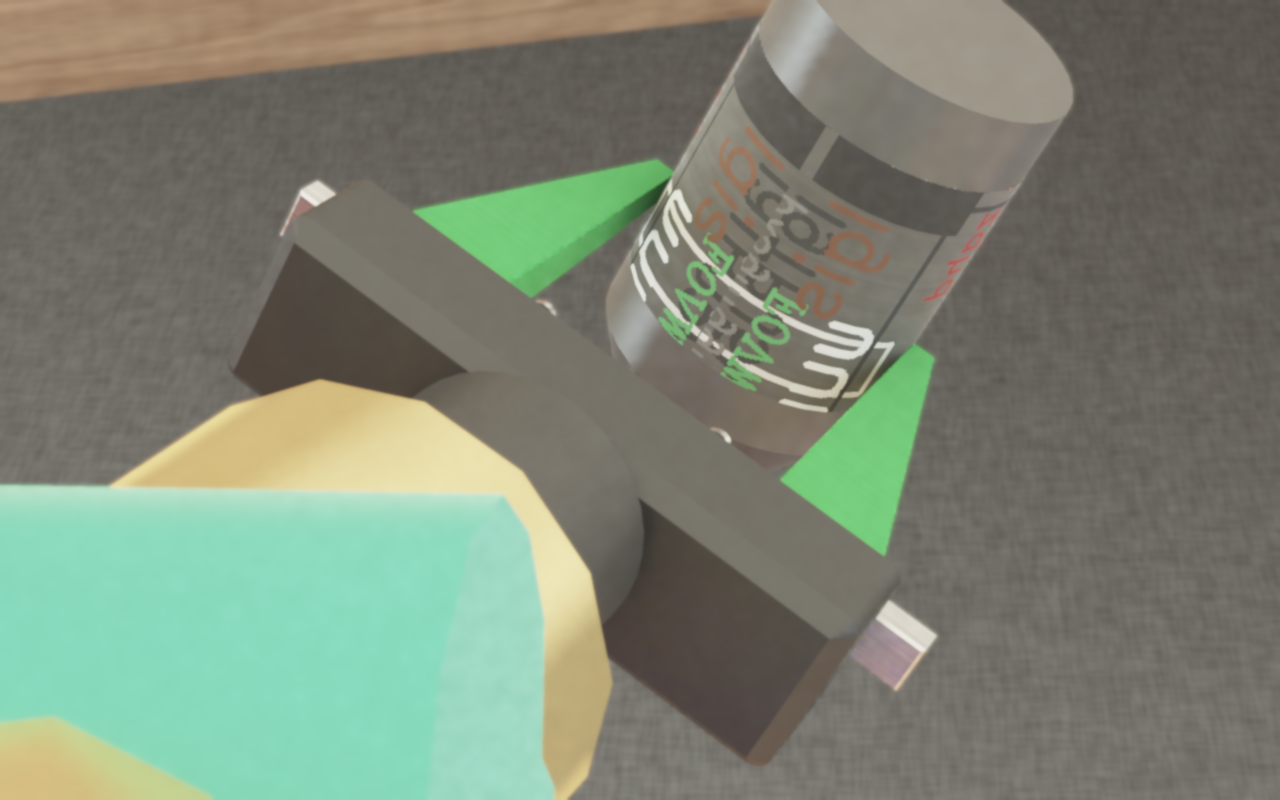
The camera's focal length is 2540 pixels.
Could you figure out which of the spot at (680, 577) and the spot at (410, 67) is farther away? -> the spot at (410, 67)
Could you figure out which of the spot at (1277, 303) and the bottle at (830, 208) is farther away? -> the spot at (1277, 303)
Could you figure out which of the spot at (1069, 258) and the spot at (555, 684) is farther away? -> the spot at (1069, 258)
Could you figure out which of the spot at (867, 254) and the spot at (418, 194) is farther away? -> the spot at (418, 194)
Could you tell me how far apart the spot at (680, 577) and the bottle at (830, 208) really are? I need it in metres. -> 0.09 m
